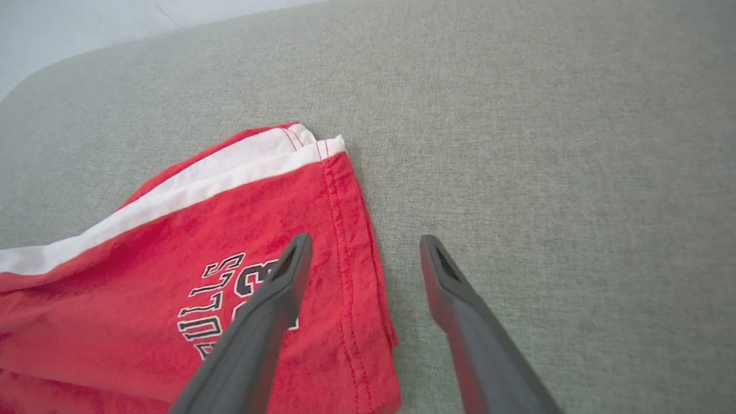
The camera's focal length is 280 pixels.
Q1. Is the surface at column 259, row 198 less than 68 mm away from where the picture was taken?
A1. no

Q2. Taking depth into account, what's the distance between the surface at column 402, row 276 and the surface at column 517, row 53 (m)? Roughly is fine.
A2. Just about 0.18 m.

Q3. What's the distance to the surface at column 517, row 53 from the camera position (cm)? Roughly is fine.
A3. 20 cm from the camera.

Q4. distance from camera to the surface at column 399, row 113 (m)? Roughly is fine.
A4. It's roughly 0.20 m from the lens.

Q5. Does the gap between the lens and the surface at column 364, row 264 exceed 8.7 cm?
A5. yes

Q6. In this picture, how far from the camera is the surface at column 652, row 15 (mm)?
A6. Estimated at 203 mm.

